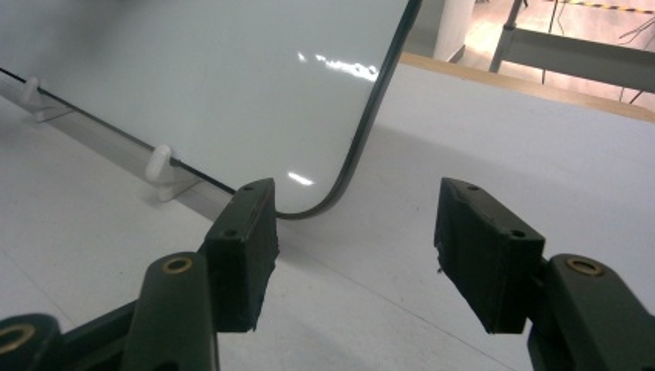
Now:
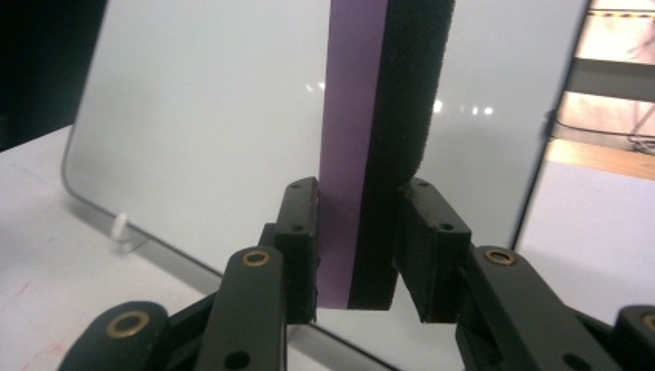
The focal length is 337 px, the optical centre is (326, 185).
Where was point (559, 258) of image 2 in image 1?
[473, 157]
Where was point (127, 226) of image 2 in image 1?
[38, 91]
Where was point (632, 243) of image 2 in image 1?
[547, 151]
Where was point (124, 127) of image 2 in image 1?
out of view
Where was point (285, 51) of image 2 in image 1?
out of view
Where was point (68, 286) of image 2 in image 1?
out of view
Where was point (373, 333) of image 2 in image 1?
[245, 173]
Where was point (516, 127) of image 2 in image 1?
out of view
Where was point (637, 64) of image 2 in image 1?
[627, 48]
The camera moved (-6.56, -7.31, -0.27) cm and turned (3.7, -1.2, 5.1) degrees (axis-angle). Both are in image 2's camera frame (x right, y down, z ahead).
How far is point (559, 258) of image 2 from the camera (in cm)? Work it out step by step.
In image 1: (473, 157)
Lens distortion: small
Corrected for the turn = (473, 157) rotated by (-3.7, 1.2, -5.1) degrees = (479, 165)
Disparity in y = 165 − 258 = -93 px
Pixels from centre = 165 − 185 = -20 px
Depth = (focal length × move down − pixels from centre × move ahead) / disparity = (337 × (-7.31) − (-20) × (-0.27)) / (-93) = (-2463.47 − 5.4) / (-93) = -2468.87 / (-93) = 26.5 cm
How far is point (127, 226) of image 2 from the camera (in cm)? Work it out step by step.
In image 1: (38, 91)
Lens distortion: small
Corrected for the turn = (38, 91) rotated by (-3.7, 1.2, -5.1) degrees = (48, 140)
Disparity in y = 140 − 226 = -86 px
Pixels from centre = 140 − 185 = -45 px
Depth = (focal length × move down − pixels from centre × move ahead) / disparity = (337 × (-7.31) − (-45) × (-0.27)) / (-86) = (-2463.47 − 12.15) / (-86) = -2475.62 / (-86) = 28.8 cm
